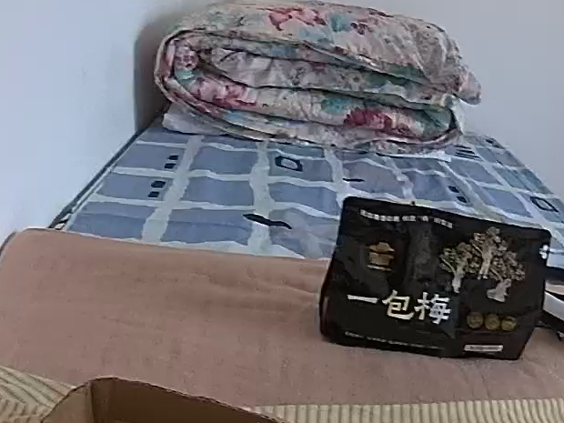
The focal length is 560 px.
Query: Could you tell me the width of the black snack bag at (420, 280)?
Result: Approx. 14.7 cm
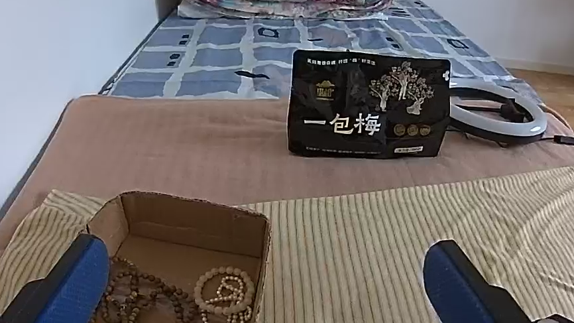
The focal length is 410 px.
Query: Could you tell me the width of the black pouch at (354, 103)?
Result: Approx. 14.8 cm
